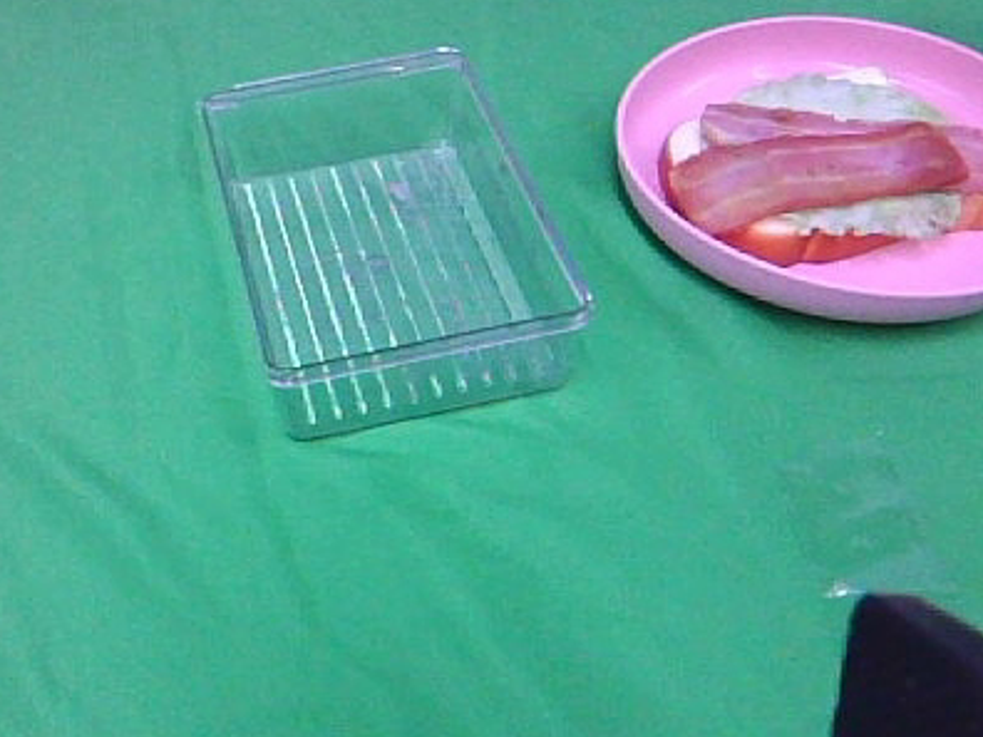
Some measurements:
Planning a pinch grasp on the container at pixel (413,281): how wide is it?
~13.7 centimetres
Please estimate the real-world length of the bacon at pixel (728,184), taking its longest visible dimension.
~12.6 centimetres
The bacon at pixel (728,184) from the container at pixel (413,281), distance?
~15.0 centimetres
